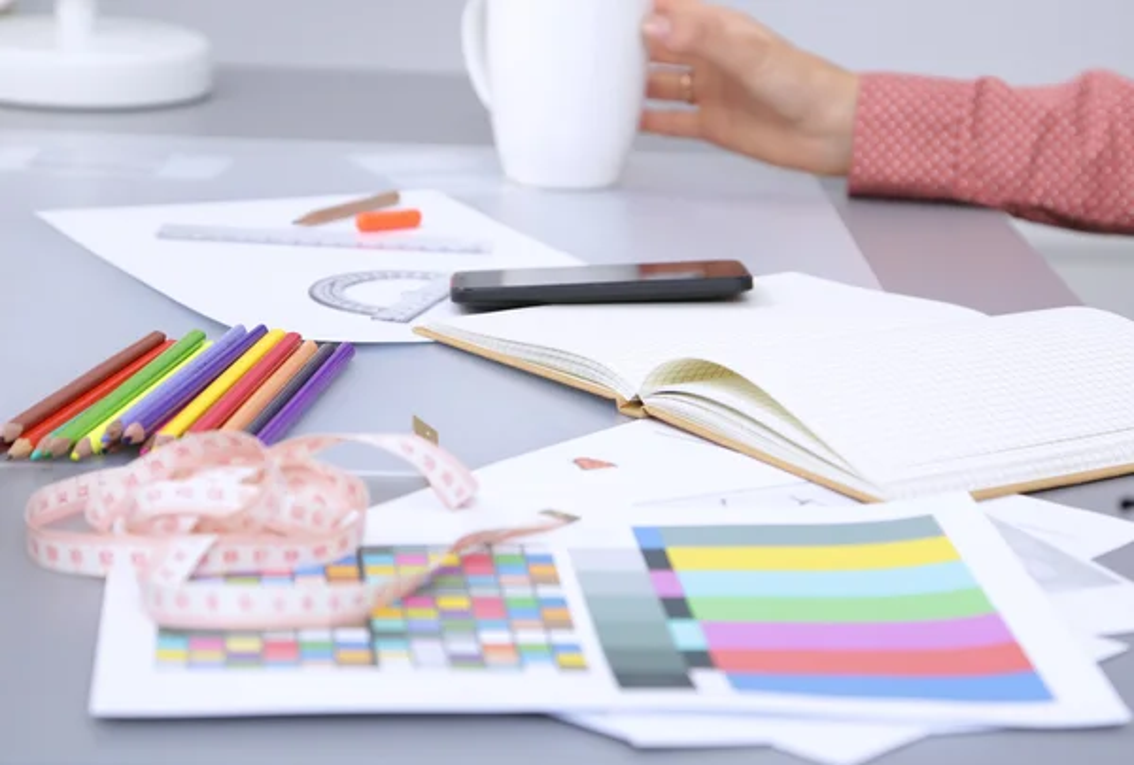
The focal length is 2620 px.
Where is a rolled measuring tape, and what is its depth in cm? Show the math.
Pixel: (240, 527)
Edge pixels: (29, 535), (558, 520)
Size in the image = sqrt((558 - 29)**2 + (535 - 520)**2) = 529 px
Actual size ~ 17.6 cm
Depth = focal length * actual size / size in the image = 2620 * 17.6 / 529 = 87.2 cm
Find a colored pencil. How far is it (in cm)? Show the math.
Pixel: (121, 395)
Edge pixels: (44, 456), (203, 333)
Size in the image = sqrt((203 - 44)**2 + (456 - 333)**2) = 201 px
Actual size ~ 7.5 cm
Depth = focal length * actual size / size in the image = 2620 * 7.5 / 201 = 97.8 cm
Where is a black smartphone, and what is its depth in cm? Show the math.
Pixel: (601, 284)
Edge pixels: (450, 291), (749, 276)
Size in the image = sqrt((749 - 450)**2 + (291 - 276)**2) = 299 px
Actual size ~ 13.0 cm
Depth = focal length * actual size / size in the image = 2620 * 13.0 / 299 = 113.9 cm
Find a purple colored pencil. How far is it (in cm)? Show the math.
Pixel: (186, 388)
Edge pixels: (123, 439), (265, 327)
Size in the image = sqrt((265 - 123)**2 + (439 - 327)**2) = 181 px
Actual size ~ 6.7 cm
Depth = focal length * actual size / size in the image = 2620 * 6.7 / 181 = 97.0 cm
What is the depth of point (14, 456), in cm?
94.6
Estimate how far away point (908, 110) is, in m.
1.471
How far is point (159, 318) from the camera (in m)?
1.107
